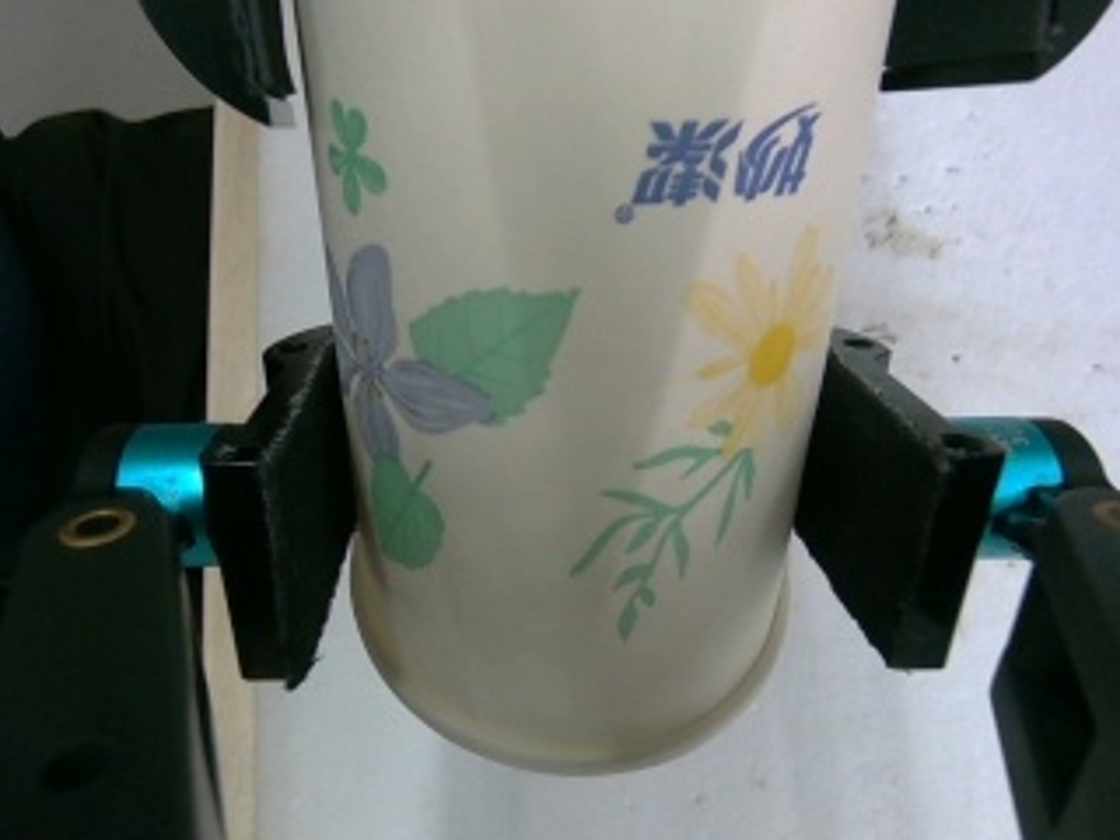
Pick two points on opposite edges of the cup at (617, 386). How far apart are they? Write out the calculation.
Actual span ≈ 5.2 cm
Edge pixels: (344, 386), (820, 386)
Span in the image = 820 - 344 = 476 px
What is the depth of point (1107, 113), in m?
0.223
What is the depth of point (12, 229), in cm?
29.9
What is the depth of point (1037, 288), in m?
0.206
